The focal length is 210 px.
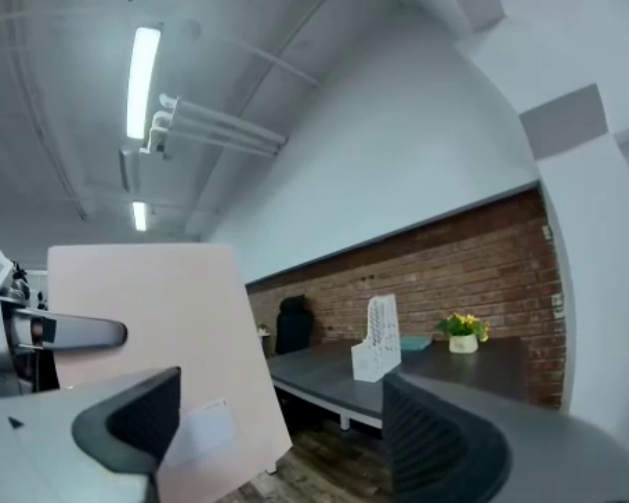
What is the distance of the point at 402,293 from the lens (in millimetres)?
1295

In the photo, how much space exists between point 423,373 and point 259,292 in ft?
7.480

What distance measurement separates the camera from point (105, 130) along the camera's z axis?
5.519 ft

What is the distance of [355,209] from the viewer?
4.801 ft

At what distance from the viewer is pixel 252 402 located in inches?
9.08

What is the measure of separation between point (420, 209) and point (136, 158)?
2847mm

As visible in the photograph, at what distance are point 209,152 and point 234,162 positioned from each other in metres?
0.391

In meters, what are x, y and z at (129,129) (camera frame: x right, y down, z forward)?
(-1.823, -1.330, 1.475)

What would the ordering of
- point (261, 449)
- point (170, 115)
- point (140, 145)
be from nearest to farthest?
point (261, 449) → point (170, 115) → point (140, 145)

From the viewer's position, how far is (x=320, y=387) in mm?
687

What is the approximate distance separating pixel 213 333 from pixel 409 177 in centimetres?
129.3

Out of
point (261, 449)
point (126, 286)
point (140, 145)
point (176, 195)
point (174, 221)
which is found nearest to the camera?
point (126, 286)

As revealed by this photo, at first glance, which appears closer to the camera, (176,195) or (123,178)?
(123,178)

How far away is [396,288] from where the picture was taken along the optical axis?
1333mm

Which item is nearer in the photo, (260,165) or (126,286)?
(126,286)

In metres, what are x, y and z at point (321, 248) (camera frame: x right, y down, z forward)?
(0.057, -0.028, 1.683)

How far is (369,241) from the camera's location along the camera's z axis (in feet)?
4.594

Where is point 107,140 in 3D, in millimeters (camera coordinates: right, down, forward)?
(-2685, -1607, 1804)

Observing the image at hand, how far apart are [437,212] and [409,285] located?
469 mm

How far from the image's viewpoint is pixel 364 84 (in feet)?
4.697

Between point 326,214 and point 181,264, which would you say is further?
point 326,214

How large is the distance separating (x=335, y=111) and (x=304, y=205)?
0.870 metres

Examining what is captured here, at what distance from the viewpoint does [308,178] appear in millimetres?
1861
